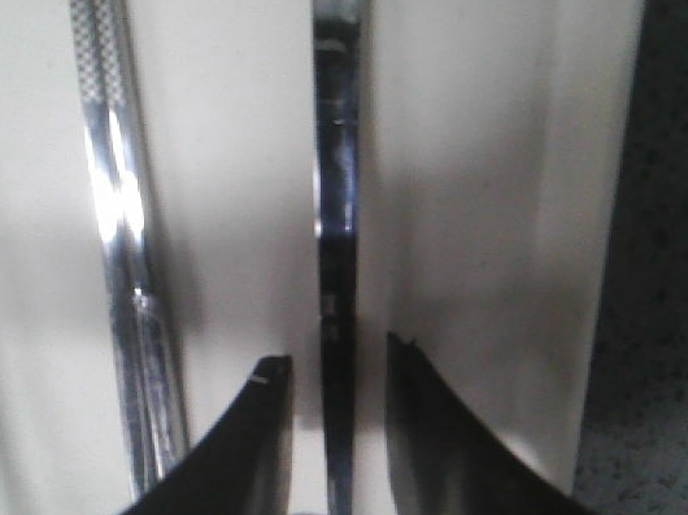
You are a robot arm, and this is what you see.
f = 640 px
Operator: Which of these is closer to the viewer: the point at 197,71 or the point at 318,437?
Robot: The point at 197,71
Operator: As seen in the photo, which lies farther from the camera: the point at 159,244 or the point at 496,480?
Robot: The point at 159,244
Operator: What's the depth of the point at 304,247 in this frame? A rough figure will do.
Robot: Approx. 123 millimetres
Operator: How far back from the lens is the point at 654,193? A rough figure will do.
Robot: Approx. 118 millimetres
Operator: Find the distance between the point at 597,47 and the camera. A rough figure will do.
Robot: Approx. 107 millimetres
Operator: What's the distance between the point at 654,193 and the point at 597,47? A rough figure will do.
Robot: Approx. 29 millimetres
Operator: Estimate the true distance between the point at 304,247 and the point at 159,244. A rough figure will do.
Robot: Approx. 28 millimetres
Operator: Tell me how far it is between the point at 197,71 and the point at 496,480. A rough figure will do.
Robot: Approx. 81 millimetres
